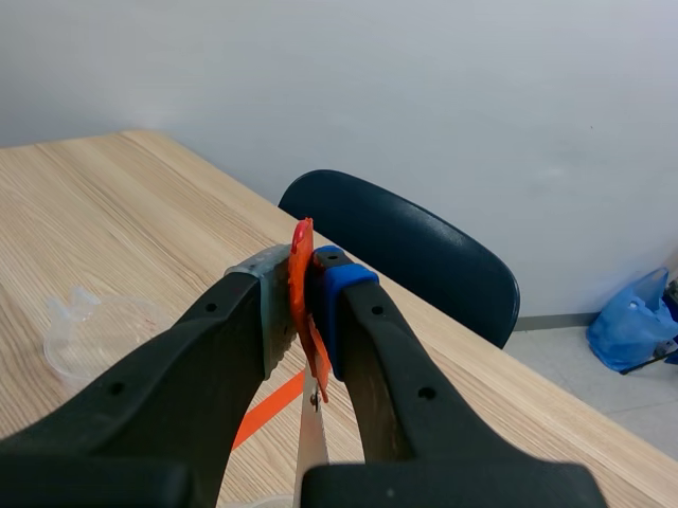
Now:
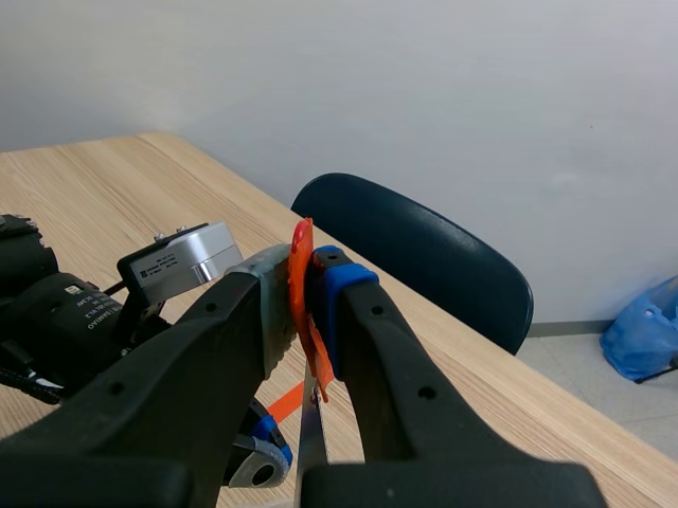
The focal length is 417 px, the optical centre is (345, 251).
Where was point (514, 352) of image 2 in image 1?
[501, 346]
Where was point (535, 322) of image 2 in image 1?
[522, 316]
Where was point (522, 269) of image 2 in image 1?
[509, 263]
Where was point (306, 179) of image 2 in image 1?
[293, 176]
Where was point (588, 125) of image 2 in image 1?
[572, 120]
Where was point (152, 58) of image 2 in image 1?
[134, 54]
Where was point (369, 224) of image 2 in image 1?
[356, 221]
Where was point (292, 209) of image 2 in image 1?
[280, 206]
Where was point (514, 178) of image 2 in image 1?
[500, 173]
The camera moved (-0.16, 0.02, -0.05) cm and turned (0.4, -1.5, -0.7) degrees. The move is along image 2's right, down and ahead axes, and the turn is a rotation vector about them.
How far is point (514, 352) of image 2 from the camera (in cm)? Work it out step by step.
Same point in image 1: (501, 346)
Lens distortion: small
Without the rotation = (501, 346) rotated by (-0.4, 1.5, 0.7) degrees = (513, 352)
Shift in x = 513 - 514 = -1 px, too small to triangulate
Depth by eye ≈ 56.0 cm
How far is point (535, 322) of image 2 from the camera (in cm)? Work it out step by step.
Same point in image 1: (522, 316)
Lens distortion: small
Without the rotation = (522, 316) rotated by (-0.4, 1.5, 0.7) degrees = (534, 322)
Shift in x = 534 - 535 = -1 px, too small to triangulate
Depth by eye ≈ 164.6 cm
